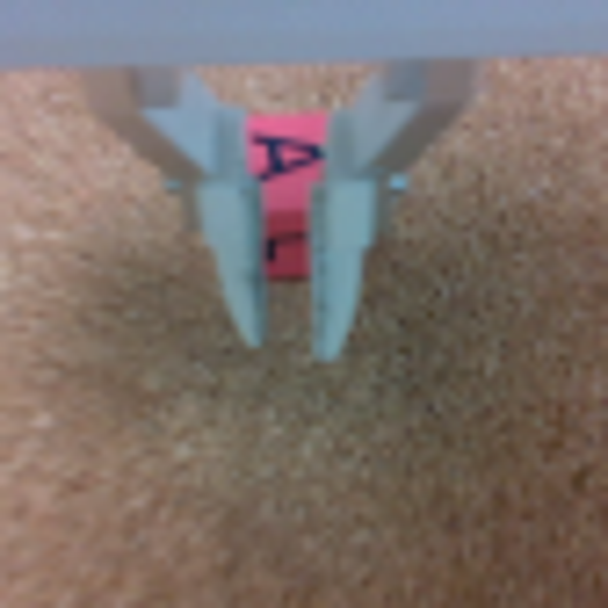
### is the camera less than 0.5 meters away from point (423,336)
Yep.

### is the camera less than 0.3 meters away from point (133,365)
Yep.

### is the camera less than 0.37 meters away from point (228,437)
Yep.

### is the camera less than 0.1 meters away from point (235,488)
Nope.

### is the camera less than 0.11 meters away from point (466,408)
Nope.

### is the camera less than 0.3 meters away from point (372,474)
Yep.

